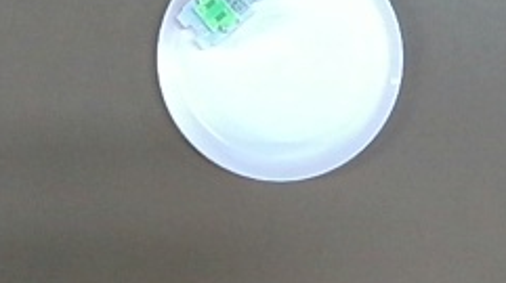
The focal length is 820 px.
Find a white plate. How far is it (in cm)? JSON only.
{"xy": [313, 103], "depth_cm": 62.6}
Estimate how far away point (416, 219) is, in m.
0.639
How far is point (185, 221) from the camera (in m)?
0.642
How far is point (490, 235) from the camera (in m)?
0.640
